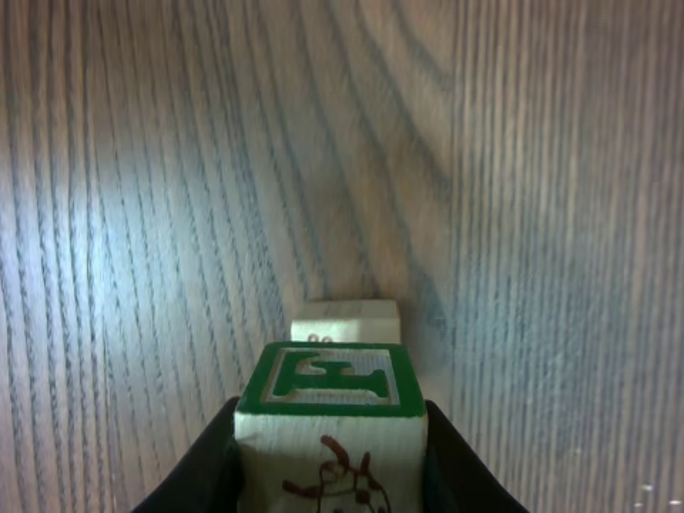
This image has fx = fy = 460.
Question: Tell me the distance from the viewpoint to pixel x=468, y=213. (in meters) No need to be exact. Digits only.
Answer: 0.15

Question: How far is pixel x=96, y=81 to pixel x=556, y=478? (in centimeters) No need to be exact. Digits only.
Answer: 21

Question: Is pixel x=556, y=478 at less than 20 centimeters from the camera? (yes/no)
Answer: Yes

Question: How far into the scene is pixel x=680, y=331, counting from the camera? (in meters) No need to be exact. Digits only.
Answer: 0.15

